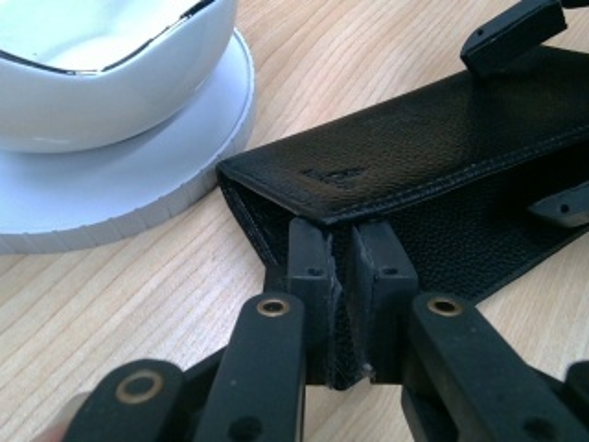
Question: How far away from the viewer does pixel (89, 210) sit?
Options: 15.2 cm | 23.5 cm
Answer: 15.2 cm

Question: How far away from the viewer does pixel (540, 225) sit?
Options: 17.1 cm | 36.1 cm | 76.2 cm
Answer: 17.1 cm

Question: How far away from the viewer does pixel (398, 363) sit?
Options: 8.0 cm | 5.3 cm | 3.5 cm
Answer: 8.0 cm

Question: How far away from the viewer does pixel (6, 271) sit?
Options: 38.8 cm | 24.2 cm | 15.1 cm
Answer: 15.1 cm

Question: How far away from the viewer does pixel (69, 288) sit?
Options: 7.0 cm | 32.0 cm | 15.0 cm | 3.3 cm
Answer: 15.0 cm

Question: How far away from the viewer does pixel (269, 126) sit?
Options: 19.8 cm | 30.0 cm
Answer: 19.8 cm

